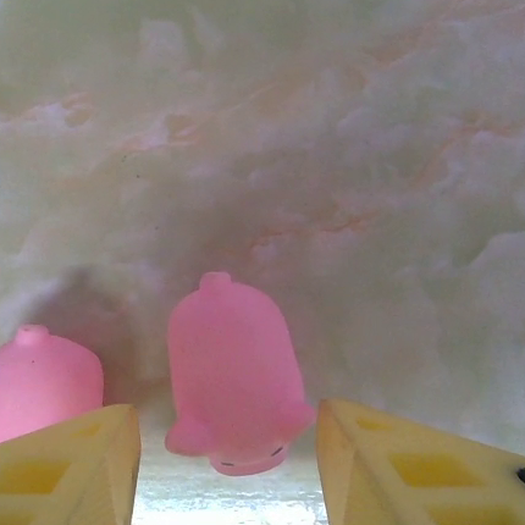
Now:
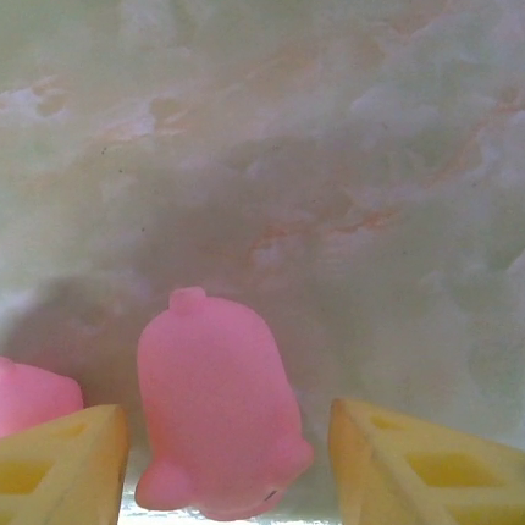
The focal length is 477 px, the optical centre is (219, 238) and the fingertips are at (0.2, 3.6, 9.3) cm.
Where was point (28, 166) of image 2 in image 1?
[57, 171]
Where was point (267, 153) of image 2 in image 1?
[266, 163]
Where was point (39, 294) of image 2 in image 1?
[64, 283]
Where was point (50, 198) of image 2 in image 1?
[75, 199]
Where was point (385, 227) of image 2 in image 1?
[366, 228]
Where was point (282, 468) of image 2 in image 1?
[288, 427]
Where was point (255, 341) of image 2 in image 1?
[268, 320]
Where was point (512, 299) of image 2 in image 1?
[473, 292]
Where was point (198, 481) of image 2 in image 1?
[217, 435]
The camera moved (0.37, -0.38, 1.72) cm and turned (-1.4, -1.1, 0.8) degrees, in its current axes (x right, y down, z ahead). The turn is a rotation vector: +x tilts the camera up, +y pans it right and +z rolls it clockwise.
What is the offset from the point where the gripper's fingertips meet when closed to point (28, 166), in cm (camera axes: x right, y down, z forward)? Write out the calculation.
Match in image 1: (57, 171)
Lens distortion: small
Corrected for the turn = (57, 171) rotated by (1.4, 1.1, -0.8) degrees = (66, 162)
Disparity in x = 66 − 28 = 38 px
Pixels from centre = 66 − 219 = -153 px
Depth = (focal length × move right − pixels from centre × move ahead) / disparity = (477 × 0.37 − (-153) × 1.72) / 38 = (176.49 − (-263.16)) / 38 = 439.65 / 38 = 11.6 cm
Right of the camera = (x − centre x) × depth / focal length = (28 − 219) × 11.6 / 477 = -4.6 cm
Down from the camera = (y − centre y) × depth / focal length = (166 − 238) × 11.6 / 477 = -1.8 cm
From the fingertips = (right, down, depth) − fingertips = (-4.6, -1.8, 11.6) − (0.2, 3.6, 9.3) = (-4.8, -5.4, 2.3) cm
Would closing now pinch that exact spot? no
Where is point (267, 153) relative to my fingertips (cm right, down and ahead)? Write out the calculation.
Match in image 1: (266, 163)
Lens distortion: small
Corrected for the turn = (266, 163) rotated by (1.4, 1.1, -0.8) degrees = (274, 150)
Disparity in x = 274 − 267 = 7 px, too small to triangulate
Depth ≈ 11.3 cm
Right of the camera = (x − centre x) × depth / focal length = (267 − 219) × 11.3 / 477 = 1.1 cm
Down from the camera = (y − centre y) × depth / focal length = (153 − 238) × 11.3 / 477 = -2.0 cm
From the fingertips = (right, down, depth) − fingertips = (1.1, -2.0, 11.3) − (0.2, 3.6, 9.3) = (0.9, -5.6, 2.0) cm
Would closing now pinch that exact spot? no
